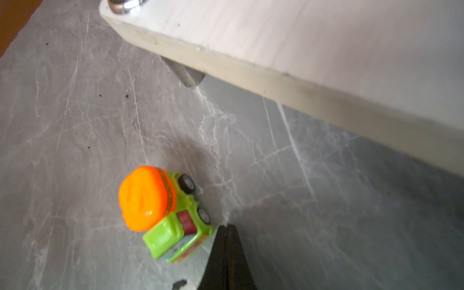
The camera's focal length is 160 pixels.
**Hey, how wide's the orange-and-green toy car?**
Just about 2.1 inches.

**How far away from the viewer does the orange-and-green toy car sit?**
I'd estimate 3.2 inches.

